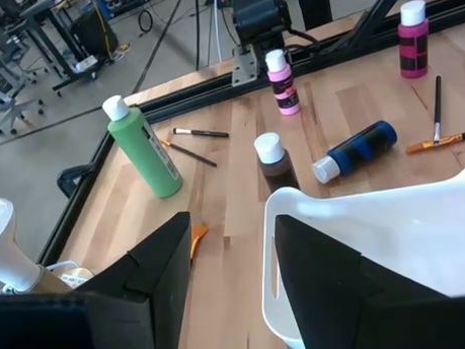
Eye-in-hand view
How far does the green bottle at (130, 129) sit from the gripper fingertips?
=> roughly 33.7 cm
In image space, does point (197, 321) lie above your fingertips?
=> no
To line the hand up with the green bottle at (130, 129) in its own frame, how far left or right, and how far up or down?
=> 10.6 cm left, then 4.1 cm down
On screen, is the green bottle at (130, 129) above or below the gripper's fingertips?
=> above
